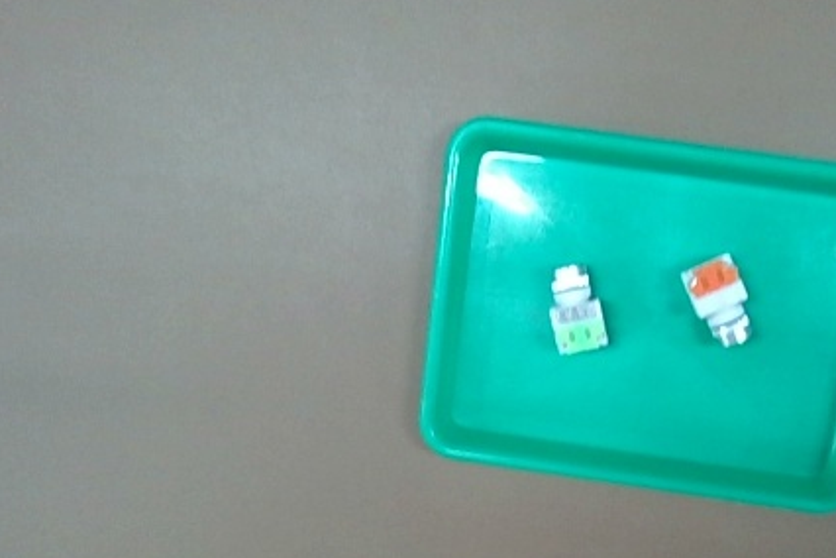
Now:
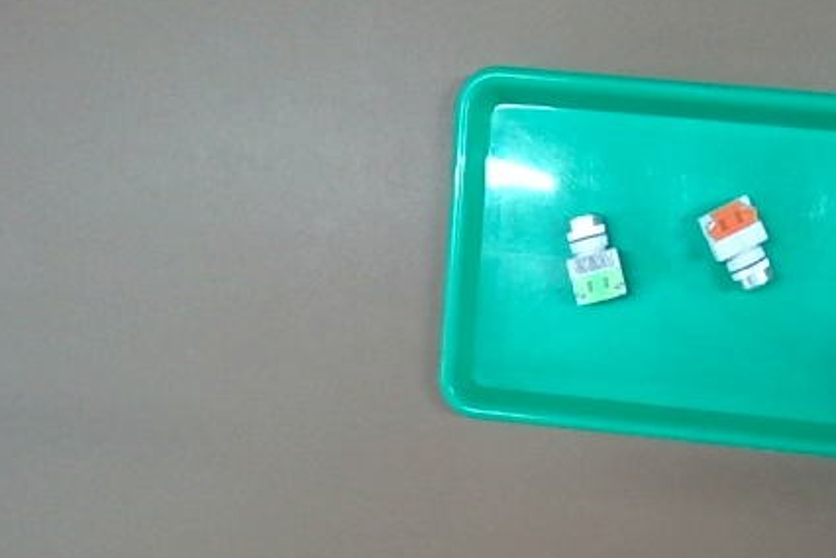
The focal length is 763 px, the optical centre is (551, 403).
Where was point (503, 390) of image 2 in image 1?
[482, 431]
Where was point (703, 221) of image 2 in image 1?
[686, 276]
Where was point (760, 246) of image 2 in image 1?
[740, 305]
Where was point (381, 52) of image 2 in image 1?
[374, 94]
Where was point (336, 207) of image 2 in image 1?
[323, 245]
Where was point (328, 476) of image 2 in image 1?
[305, 509]
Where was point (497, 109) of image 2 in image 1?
[486, 157]
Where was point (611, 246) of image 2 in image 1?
[594, 297]
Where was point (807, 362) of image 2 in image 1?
[782, 417]
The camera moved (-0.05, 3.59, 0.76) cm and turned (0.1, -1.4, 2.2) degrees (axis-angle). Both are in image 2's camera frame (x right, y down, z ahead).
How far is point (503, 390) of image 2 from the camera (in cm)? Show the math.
In image 1: (482, 431)
Lens distortion: small
Corrected for the turn = (482, 431) rotated by (-0.1, 1.4, -2.2) degrees = (502, 435)
Parallax in y = 435 - 390 = 45 px
Pixels from centre = 435 - 403 = 32 px
Depth = (focal length * move down - pixels from centre * move ahead) / parallax = (763 * 3.59 - 32 * 0.76) / 45 = (2739.17 - 24.32) / 45 = 2714.85 / 45 = 60.3 cm
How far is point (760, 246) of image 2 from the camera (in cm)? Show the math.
In image 1: (740, 305)
Lens distortion: small
Corrected for the turn = (740, 305) rotated by (-0.1, 1.4, -2.2) degrees = (756, 298)
Parallax in y = 298 - 246 = 52 px
Pixels from centre = 298 - 403 = -105 px
Depth = (focal length * move down - pixels from centre * move ahead) / parallax = (763 * 3.59 - (-105) * 0.76) / 52 = (2739.17 - (-79.8)) / 52 = 2818.97 / 52 = 54.2 cm
